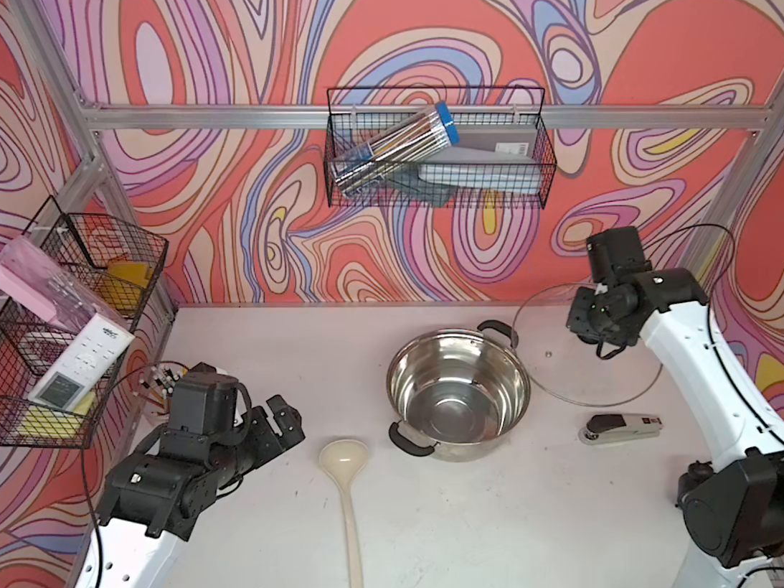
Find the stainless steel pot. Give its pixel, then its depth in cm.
(456, 394), 106.8 cm
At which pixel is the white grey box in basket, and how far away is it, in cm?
(501, 158), 89.8 cm
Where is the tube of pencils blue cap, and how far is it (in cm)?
(377, 162), 81.1 cm
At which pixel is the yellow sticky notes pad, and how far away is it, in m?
(34, 423), 0.737 m
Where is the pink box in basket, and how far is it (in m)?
(36, 278), 0.721 m
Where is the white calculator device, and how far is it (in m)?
(79, 371), 0.701 m
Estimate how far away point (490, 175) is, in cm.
90.7
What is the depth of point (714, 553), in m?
0.516
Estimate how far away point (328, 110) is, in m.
0.879
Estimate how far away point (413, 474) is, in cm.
95.3
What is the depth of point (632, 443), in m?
0.995
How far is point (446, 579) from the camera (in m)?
0.846
